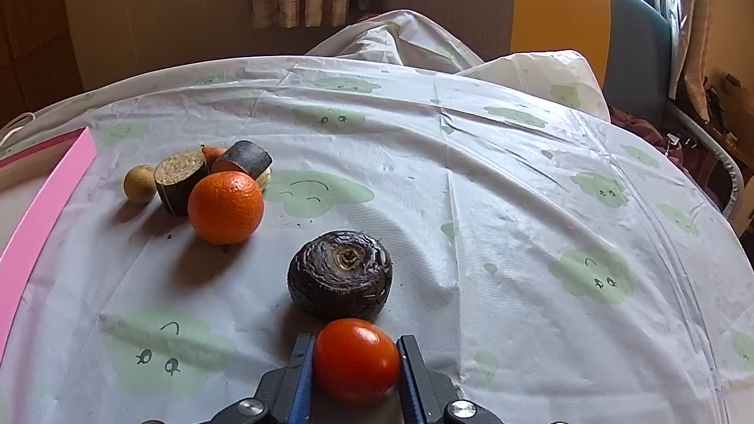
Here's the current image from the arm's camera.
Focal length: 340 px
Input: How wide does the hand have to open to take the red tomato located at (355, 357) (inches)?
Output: 1.1 inches
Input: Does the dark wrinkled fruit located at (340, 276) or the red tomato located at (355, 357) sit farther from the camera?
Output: the dark wrinkled fruit
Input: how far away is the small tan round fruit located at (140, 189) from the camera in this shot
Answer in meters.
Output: 0.181 meters
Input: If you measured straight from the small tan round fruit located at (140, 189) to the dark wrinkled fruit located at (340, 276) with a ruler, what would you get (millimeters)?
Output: 151 millimeters
